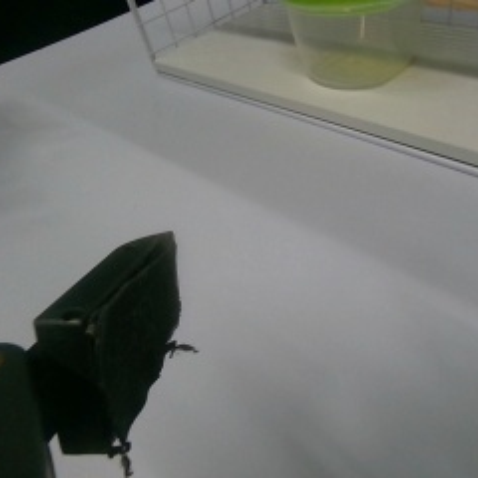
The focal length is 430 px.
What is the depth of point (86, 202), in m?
0.277
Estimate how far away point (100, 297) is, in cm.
6.9
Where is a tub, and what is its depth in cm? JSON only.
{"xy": [353, 38], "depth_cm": 27.0}
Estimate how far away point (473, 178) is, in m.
0.241
